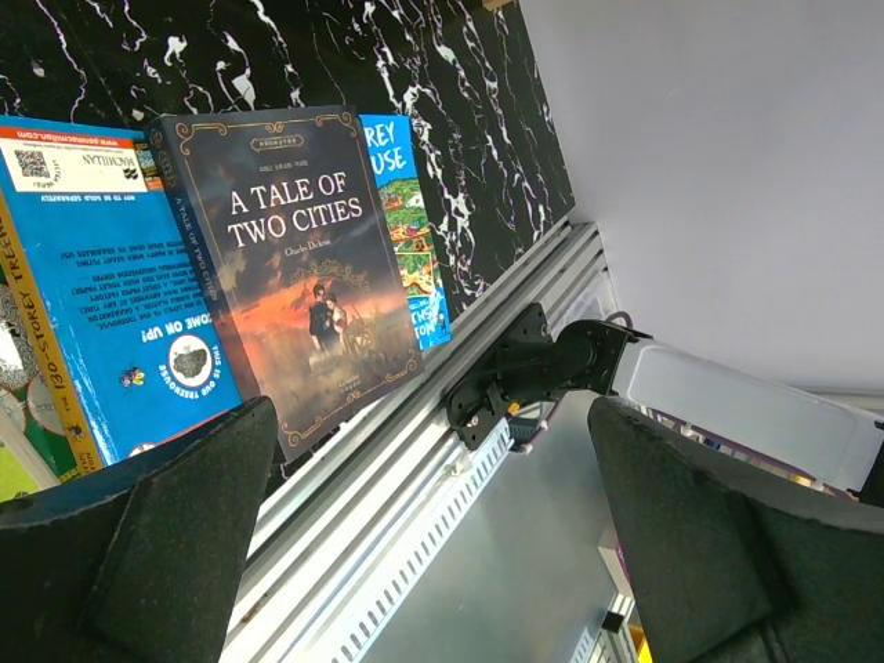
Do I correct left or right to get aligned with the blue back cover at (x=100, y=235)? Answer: left
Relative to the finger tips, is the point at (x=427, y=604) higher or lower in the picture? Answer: lower
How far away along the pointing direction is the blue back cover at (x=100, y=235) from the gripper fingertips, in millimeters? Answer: 126 mm
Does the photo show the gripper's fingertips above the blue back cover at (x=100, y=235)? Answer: no
